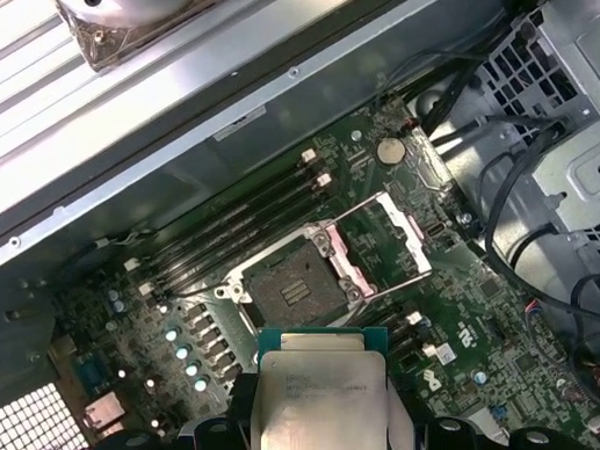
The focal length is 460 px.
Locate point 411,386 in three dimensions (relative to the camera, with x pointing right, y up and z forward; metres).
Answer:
(0.035, -0.051, 0.146)

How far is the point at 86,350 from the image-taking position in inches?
13.13

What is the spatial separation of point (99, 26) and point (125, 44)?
0.026 meters

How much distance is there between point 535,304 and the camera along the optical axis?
0.318m

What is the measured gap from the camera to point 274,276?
0.335 m

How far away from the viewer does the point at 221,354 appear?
0.334 m

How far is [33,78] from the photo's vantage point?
37.5 centimetres

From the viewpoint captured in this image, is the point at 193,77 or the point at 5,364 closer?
the point at 5,364

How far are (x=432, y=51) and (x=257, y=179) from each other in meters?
0.150

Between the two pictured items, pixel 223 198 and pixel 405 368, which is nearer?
pixel 405 368

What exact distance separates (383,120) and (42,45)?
0.947 ft

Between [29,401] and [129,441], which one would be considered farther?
[29,401]

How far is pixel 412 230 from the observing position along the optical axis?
0.288 meters

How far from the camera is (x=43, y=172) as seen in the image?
0.369 m

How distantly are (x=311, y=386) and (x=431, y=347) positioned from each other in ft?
0.589

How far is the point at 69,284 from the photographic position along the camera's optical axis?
1.095 feet

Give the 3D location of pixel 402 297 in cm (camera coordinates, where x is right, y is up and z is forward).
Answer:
(7.4, -5.2, 33.5)

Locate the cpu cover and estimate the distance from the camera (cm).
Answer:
(387, 239), 33.8 cm
